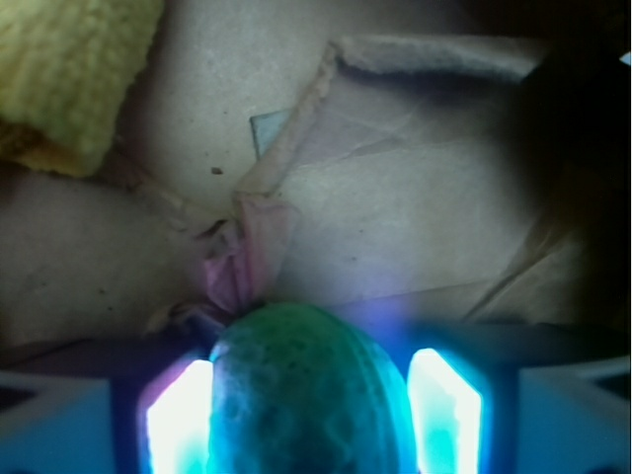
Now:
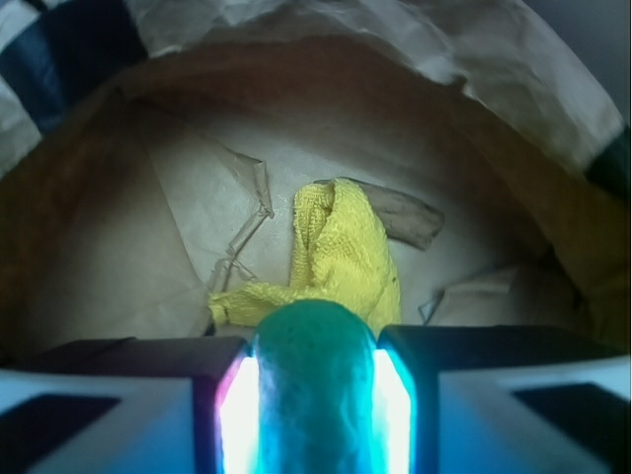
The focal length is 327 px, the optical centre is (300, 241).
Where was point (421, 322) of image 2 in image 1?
[247, 161]
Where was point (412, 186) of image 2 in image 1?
out of view
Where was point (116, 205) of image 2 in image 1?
out of view
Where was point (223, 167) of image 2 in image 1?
out of view
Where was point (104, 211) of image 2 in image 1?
out of view
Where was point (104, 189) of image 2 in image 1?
out of view
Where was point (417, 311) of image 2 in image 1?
[246, 126]
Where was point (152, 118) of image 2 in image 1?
out of view
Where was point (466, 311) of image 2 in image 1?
[378, 165]
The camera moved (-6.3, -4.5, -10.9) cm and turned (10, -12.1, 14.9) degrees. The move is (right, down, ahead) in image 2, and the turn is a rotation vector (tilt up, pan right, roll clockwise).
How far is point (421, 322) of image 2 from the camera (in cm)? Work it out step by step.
Match in image 1: (247, 161)
Lens distortion: small
Without the rotation = (247, 161) rotated by (-10, 12.1, -14.9) degrees = (306, 227)
Shift in x = 306 - 421 = -115 px
Pixels from centre = 306 - 300 = 6 px
Depth = (focal length * move right - pixels from centre * move ahead) / shift = (327 * (-6.3) - 6 * (-10.9)) / (-115) = (-2060.1 - (-65.4)) / (-115) = -1994.7 / (-115) = 17.3 cm
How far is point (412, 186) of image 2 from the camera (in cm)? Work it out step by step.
Match in image 1: out of view, so can't triangulate
Depth by eye ≈ 16.7 cm
